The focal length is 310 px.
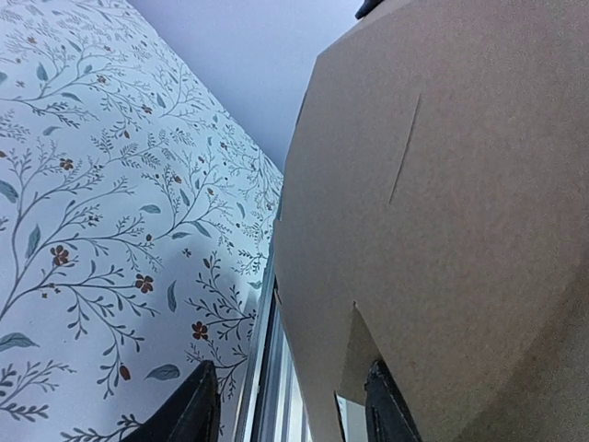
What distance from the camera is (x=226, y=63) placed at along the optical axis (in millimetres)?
620

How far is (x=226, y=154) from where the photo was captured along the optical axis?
503 mm

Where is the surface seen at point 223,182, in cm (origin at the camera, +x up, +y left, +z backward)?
(4.7, 9.8, -44.0)

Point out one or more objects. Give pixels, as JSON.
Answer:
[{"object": "paper box", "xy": [442, 203]}]

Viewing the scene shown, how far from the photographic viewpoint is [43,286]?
0.153 meters

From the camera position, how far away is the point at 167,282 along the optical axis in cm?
25.2

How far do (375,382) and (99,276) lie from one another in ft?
0.660

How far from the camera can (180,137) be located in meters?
0.408

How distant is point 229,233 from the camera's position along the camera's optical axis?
14.95 inches

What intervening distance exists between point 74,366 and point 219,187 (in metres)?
0.310

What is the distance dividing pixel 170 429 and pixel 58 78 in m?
0.352

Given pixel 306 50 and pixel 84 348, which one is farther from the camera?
pixel 306 50

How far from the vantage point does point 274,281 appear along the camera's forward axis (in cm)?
40.4

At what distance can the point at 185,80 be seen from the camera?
53.2 cm

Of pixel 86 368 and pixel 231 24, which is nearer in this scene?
pixel 86 368

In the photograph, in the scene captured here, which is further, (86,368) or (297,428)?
(297,428)

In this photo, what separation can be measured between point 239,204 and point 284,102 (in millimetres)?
331

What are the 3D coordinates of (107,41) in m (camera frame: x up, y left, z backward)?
(0.260, 0.276, -0.364)
